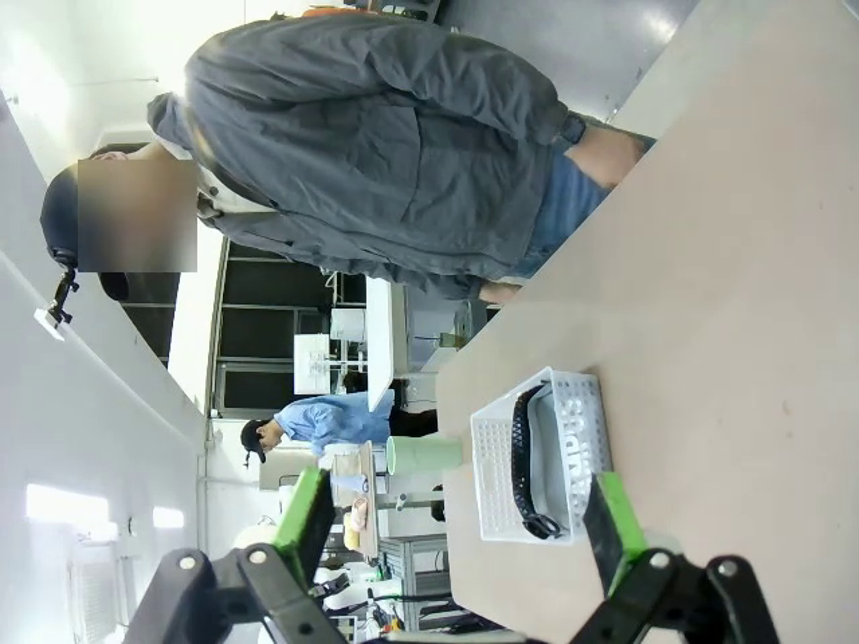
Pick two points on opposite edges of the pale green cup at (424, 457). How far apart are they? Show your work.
Actual size ≈ 7.5 cm
Opposite edges: (424, 438), (424, 471)
Size in the image = 471 - 438 = 33 px
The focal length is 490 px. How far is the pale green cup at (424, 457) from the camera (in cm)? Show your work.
Depth = focal length × actual size / size in the image = 490 × 7.5 / 33 = 111.4 cm
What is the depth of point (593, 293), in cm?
59.1
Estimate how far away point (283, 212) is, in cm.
71.1
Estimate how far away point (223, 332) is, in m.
5.305
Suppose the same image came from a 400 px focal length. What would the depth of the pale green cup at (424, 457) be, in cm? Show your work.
Depth = focal length × actual size / size in the image = 400 × 7.5 / 33 = 90.9 cm
